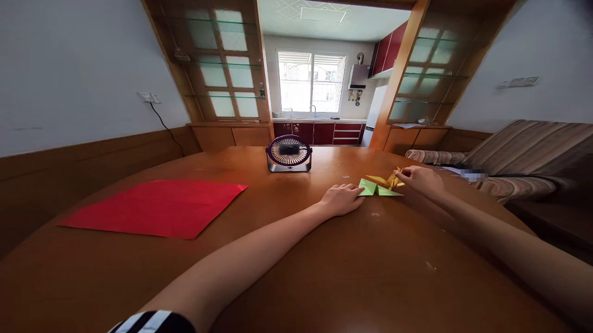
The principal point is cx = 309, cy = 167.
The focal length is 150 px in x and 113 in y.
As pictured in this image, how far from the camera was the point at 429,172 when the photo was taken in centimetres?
34.6

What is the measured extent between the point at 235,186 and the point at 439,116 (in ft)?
9.182

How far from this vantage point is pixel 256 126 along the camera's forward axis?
1.776m

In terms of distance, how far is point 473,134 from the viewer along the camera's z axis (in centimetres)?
155.7

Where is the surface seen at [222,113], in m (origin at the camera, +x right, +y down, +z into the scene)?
(-1.109, -0.914, 1.874)

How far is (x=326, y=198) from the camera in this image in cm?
35.0

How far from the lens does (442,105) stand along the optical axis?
77.76 inches

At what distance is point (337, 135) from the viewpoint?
3.458m

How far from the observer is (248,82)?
5.388 feet

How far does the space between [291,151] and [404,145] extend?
194.6 centimetres

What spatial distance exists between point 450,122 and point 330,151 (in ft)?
7.783

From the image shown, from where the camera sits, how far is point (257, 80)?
1.619 metres

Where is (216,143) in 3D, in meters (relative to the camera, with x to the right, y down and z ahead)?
(-1.078, -0.373, 1.700)

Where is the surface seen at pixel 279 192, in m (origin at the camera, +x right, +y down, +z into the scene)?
(-0.085, 0.095, 0.415)

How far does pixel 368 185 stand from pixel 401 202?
4.03 inches

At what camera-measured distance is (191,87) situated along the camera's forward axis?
160.0 centimetres

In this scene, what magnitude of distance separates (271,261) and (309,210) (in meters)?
0.117
